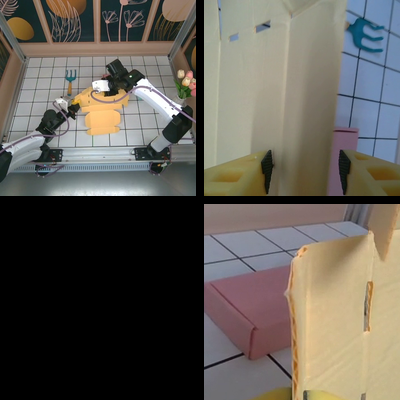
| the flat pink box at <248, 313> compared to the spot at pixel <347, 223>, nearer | The flat pink box at <248, 313> |
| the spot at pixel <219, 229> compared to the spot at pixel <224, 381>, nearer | The spot at pixel <224, 381> |
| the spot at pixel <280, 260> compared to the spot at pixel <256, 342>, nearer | The spot at pixel <256, 342> |
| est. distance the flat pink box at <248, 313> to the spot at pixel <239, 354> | 0.045 m |
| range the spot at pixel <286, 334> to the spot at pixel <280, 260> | 0.234 m |
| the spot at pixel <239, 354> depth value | 0.382 m |
